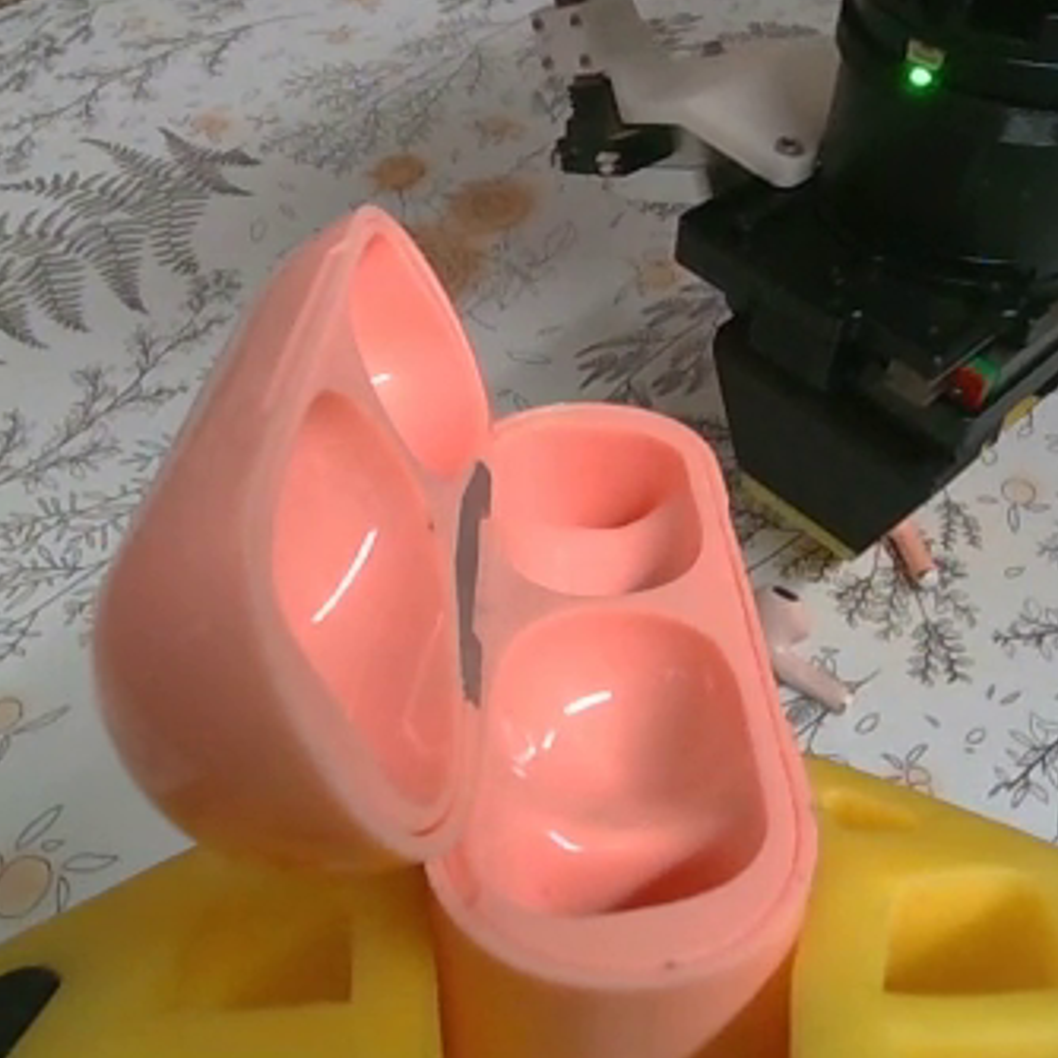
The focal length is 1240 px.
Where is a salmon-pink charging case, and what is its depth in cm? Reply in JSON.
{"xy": [426, 635], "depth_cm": 7.2}
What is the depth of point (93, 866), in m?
0.248
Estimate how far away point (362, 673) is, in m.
0.064
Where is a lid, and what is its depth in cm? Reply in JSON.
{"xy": [283, 650], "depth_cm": 5.3}
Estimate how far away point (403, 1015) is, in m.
0.059
